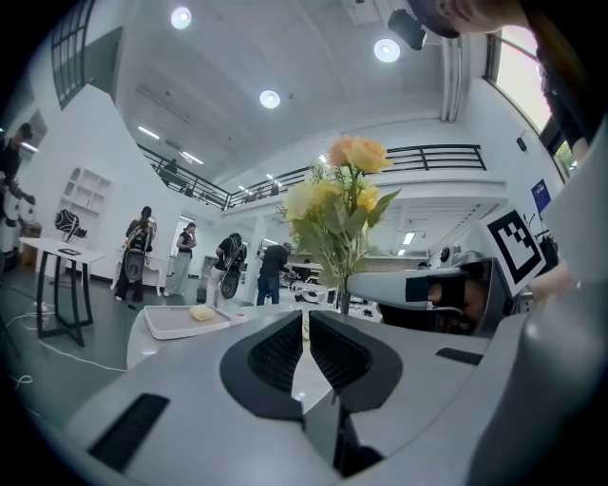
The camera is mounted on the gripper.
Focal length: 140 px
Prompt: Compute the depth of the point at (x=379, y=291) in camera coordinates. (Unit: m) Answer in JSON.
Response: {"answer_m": 0.12}

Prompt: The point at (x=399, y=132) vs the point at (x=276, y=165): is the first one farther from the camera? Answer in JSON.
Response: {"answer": false}

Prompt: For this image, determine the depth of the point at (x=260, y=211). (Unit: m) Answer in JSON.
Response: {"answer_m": 3.61}

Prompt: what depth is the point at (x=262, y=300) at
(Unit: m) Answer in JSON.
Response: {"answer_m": 2.34}

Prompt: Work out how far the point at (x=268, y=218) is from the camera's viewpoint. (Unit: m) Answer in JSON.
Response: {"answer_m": 3.76}

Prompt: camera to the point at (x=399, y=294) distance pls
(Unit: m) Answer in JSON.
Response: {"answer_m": 0.10}

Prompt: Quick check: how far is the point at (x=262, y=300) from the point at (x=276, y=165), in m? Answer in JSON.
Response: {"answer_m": 4.43}

